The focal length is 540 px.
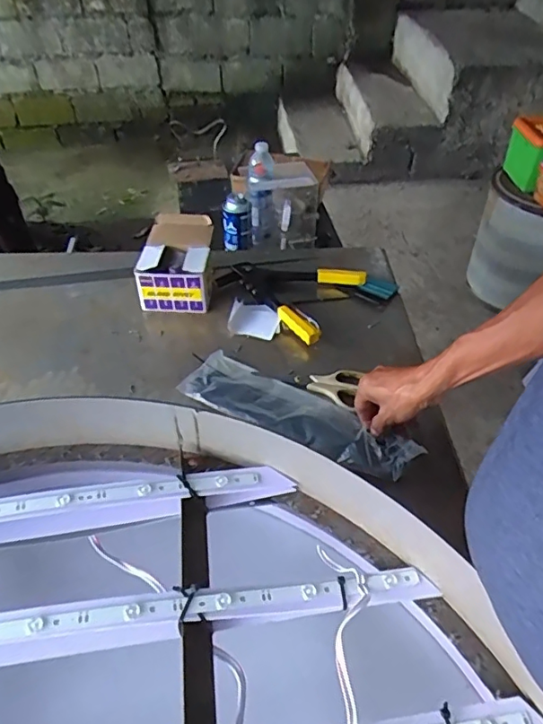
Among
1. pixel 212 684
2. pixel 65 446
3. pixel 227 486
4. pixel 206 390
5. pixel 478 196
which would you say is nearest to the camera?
pixel 212 684

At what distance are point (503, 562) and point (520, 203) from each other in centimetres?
181.8

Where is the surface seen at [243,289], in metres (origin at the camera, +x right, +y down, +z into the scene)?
(-0.049, -0.128, 0.947)

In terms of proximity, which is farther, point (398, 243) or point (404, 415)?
point (398, 243)

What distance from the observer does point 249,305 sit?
92.0 centimetres

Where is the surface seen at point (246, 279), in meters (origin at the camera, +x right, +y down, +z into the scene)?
(-0.045, -0.148, 0.964)

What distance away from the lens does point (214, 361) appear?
825mm

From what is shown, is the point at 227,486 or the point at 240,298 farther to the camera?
the point at 240,298

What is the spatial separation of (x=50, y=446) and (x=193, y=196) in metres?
1.16

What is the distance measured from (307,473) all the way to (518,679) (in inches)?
9.70

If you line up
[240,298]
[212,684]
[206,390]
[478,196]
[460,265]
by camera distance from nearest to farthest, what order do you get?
[212,684]
[206,390]
[240,298]
[460,265]
[478,196]

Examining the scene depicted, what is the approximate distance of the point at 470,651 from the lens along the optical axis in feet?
1.51

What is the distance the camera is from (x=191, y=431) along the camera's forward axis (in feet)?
1.92

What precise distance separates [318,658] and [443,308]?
1.86 metres

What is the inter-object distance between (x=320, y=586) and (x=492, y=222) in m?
1.80

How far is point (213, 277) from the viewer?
96.3cm

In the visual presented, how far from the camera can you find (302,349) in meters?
0.86

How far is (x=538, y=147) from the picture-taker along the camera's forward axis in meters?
1.80

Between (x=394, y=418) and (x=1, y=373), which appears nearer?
(x=394, y=418)

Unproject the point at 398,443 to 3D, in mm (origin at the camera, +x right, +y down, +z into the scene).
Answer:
(162, 104, 683)

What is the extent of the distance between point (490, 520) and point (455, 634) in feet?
0.54

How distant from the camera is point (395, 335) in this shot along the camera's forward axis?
2.907 feet

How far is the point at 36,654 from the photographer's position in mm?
444
